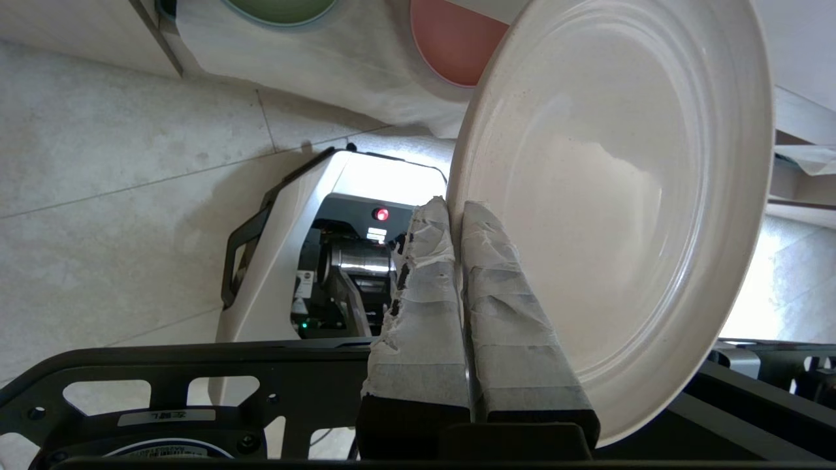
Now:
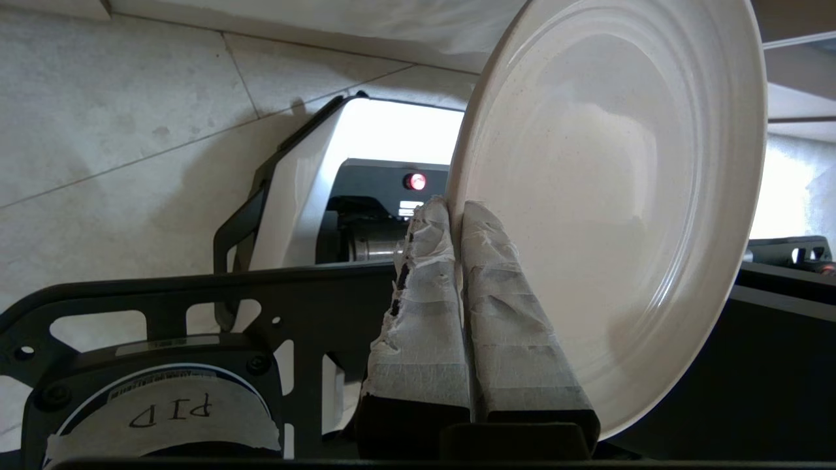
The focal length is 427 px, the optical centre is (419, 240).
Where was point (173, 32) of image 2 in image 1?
[222, 86]
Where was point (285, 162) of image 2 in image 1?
[285, 191]
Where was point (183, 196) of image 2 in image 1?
[212, 204]
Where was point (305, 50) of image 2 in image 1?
[318, 106]
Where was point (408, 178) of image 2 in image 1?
[376, 211]
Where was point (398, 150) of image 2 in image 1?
[370, 190]
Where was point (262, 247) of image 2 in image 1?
[259, 252]
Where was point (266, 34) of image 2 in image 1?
[289, 93]
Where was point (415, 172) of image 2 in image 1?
[381, 207]
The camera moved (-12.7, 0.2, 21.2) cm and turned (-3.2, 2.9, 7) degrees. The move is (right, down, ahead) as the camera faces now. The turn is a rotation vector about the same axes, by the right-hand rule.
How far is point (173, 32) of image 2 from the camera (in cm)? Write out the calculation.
In image 1: (222, 86)
Lens distortion: small
With the camera's turn undone = (222, 86) rotated by (3.2, -2.9, -7) degrees = (171, 82)
Shift in y = 82 − 32 = 50 px
Pixels from centre = 82 − 240 = -158 px
Depth = (focal length × move down − pixels from centre × move ahead) / shift = (427 × 0.2 − (-158) × 21.2) / 50 = (85.4 − (-3349.6)) / 50 = 3435 / 50 = 68.7 cm
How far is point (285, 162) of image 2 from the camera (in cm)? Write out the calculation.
In image 1: (285, 191)
Lens distortion: small
With the camera's turn undone = (285, 191) rotated by (3.2, -2.9, -7) degrees = (253, 184)
Shift in x = 253 − 285 = -32 px
Pixels from centre = 253 − 419 = -166 px
Depth = (focal length × move right − pixels from centre × move ahead) / shift = (427 × (-12.7) − (-166) × 21.2) / (-32) = (-5422.9 − (-3519.2)) / (-32) = -1903.7 / (-32) = 59.5 cm
